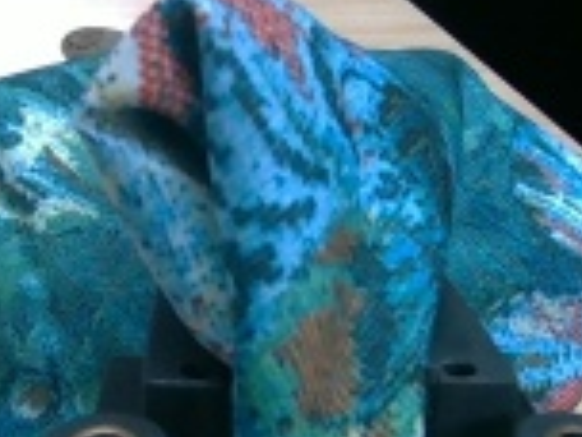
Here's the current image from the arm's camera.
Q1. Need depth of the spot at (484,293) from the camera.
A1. 120 millimetres

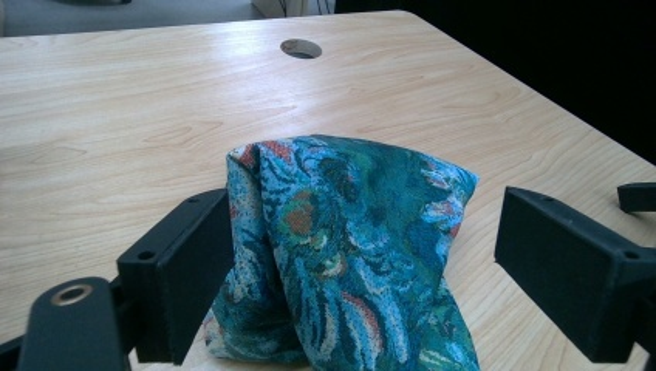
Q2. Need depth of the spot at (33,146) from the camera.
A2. 234 millimetres

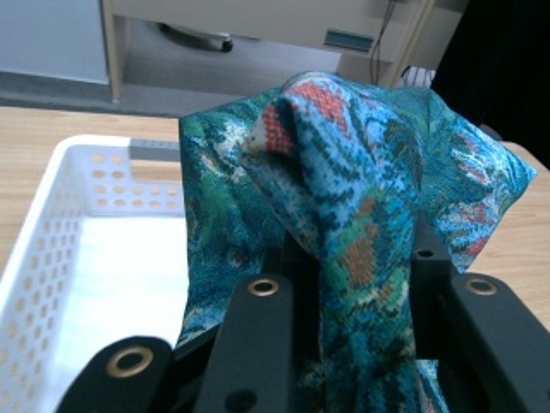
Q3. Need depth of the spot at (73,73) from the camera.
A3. 1404 millimetres

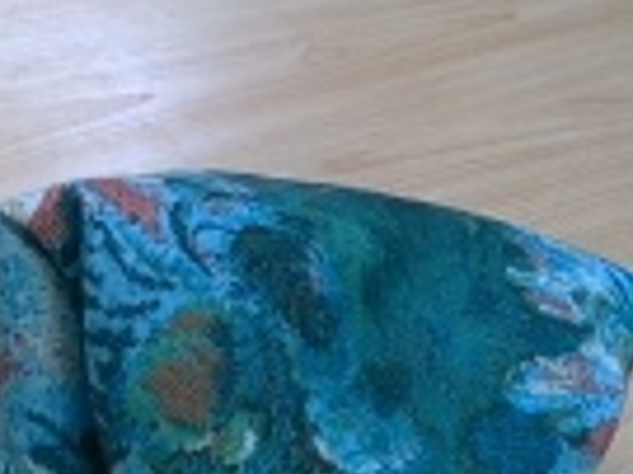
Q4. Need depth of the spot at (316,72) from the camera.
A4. 370 millimetres

